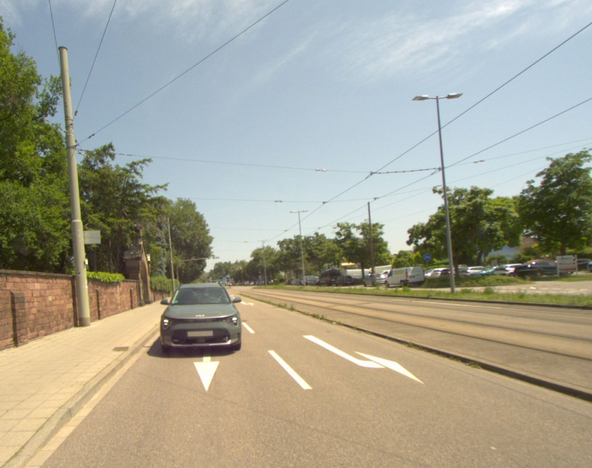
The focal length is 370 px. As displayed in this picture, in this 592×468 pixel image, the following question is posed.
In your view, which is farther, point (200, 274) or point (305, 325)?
point (200, 274)

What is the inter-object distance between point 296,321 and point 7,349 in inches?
401

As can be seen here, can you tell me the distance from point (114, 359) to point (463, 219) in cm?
3341

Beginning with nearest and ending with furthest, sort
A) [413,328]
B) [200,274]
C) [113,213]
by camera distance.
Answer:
[413,328] < [113,213] < [200,274]

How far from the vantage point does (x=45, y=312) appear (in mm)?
9775

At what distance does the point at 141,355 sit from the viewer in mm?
7952

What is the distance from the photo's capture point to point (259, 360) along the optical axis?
7653 mm

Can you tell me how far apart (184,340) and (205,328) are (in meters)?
0.50

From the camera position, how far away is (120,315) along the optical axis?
18084 millimetres

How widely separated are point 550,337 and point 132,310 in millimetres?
20098

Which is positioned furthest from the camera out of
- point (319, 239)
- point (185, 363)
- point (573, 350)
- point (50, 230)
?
point (319, 239)

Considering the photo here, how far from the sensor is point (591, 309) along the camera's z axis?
13062 millimetres

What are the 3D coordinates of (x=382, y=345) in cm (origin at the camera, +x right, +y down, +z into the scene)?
(199, 275, 960)

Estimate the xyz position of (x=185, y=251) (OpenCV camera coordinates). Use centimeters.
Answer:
(-1956, 288, 6260)

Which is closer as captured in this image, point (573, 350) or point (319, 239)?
point (573, 350)

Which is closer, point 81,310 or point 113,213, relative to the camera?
point 81,310

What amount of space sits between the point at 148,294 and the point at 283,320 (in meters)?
17.7

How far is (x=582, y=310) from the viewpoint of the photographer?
43.2ft

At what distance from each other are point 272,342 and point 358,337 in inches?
97.7

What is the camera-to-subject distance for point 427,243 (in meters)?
41.0

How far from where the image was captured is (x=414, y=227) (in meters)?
39.8

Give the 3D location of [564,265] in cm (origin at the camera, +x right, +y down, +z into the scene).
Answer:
(1988, 283, 3459)

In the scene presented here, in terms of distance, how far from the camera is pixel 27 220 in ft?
55.2
